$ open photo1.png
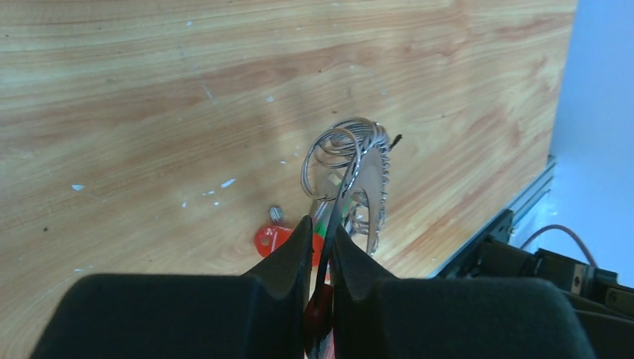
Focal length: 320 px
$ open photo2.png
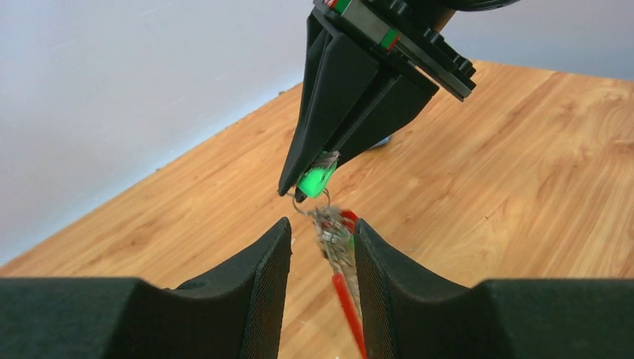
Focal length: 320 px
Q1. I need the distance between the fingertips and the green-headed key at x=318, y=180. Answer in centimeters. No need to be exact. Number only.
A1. 2

